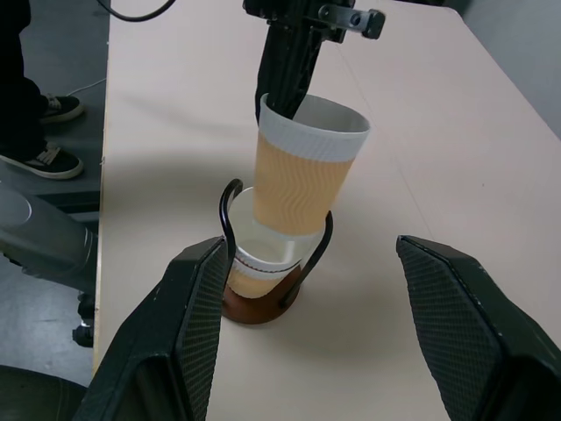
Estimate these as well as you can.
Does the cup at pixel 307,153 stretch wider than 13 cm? No
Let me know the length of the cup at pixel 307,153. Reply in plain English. 9.5 cm or so.
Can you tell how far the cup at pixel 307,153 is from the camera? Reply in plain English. 19.8 cm or so.
